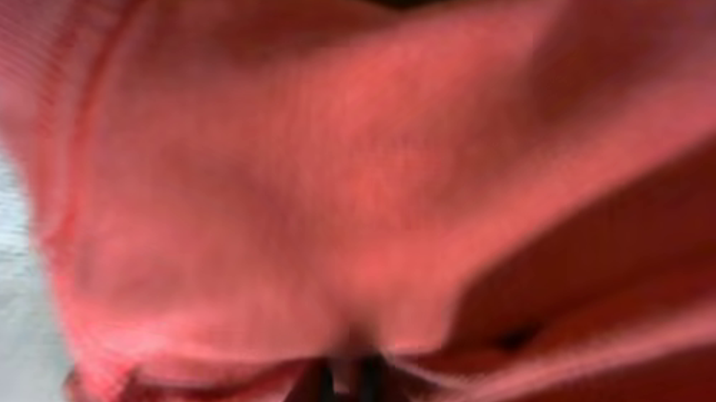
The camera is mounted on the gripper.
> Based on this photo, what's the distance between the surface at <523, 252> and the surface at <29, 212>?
116 mm.
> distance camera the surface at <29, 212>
110 mm.
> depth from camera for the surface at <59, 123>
92 mm.
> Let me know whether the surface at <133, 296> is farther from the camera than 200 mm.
No.
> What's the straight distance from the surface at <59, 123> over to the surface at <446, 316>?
92 mm.
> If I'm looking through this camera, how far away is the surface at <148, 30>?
86 mm.
